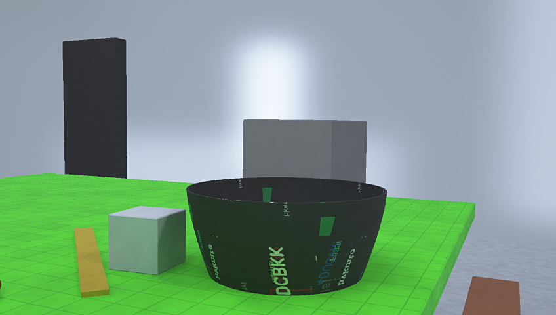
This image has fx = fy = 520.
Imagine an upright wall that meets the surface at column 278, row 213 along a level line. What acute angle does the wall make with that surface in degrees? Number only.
6
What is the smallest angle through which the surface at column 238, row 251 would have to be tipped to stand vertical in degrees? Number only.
16
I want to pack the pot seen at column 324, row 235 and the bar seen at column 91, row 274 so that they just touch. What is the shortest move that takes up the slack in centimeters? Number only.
8.9
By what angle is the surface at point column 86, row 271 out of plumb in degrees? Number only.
90
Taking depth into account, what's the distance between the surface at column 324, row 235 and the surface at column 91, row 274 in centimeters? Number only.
22.9
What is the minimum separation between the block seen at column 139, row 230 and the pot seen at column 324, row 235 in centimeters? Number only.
1.6
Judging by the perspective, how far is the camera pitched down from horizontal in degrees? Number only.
4
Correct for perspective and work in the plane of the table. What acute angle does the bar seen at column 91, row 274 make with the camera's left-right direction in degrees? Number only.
68
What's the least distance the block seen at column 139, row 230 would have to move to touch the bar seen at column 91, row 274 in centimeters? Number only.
0.5
